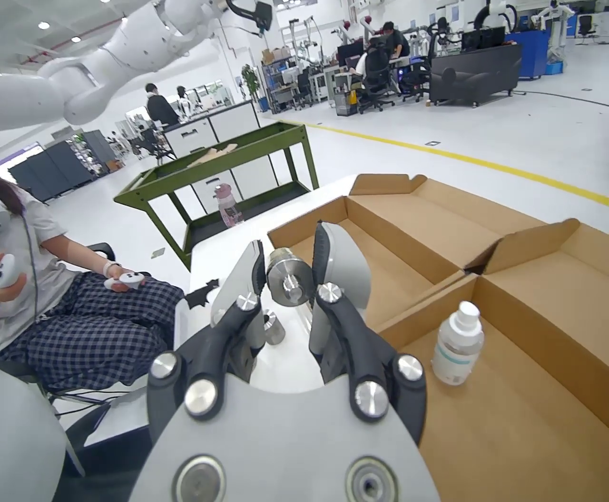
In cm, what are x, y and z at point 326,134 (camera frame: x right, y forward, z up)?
(55.1, 363.8, 172.7)

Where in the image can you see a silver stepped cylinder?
[289,284]

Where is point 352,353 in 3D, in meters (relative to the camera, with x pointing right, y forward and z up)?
(0.019, 0.069, -0.035)

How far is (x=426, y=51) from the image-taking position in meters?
3.632

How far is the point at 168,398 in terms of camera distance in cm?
6.3

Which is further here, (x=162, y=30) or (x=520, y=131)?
(x=520, y=131)

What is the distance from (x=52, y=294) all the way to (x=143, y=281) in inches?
10.02

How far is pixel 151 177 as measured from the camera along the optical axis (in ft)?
3.108

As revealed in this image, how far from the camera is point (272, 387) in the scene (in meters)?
0.329

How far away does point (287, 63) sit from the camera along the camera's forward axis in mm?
5241

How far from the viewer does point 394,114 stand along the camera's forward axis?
351.2 centimetres

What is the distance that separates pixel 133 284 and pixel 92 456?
1.532ft

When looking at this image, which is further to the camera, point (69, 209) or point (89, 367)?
point (69, 209)

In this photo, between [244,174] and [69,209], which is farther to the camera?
[69,209]

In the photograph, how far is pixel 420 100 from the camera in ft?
12.429

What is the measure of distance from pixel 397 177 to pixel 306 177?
205.1cm

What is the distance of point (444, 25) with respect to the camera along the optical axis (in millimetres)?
3043

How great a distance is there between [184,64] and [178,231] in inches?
195.29
